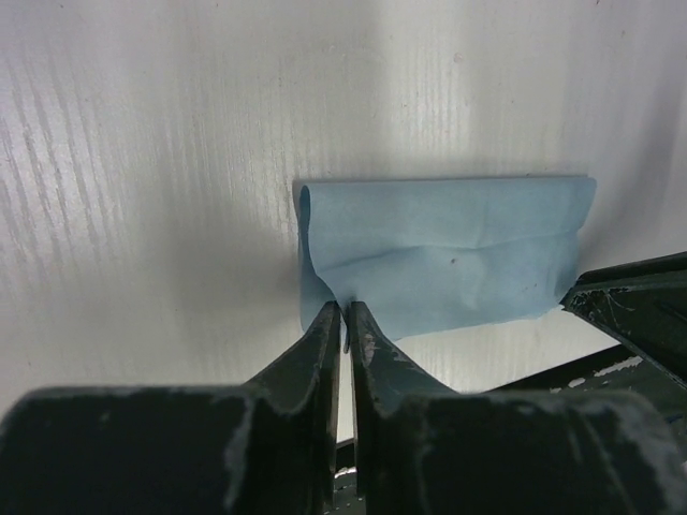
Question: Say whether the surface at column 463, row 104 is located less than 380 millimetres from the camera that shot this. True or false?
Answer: true

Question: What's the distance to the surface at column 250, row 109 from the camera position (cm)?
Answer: 12.7 centimetres

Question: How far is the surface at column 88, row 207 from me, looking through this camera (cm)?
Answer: 11.7 centimetres

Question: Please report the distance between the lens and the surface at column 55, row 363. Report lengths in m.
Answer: 0.125 metres

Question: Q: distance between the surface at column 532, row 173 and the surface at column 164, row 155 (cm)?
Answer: 14.4 centimetres

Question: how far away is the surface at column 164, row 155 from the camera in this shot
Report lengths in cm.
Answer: 12.1 centimetres

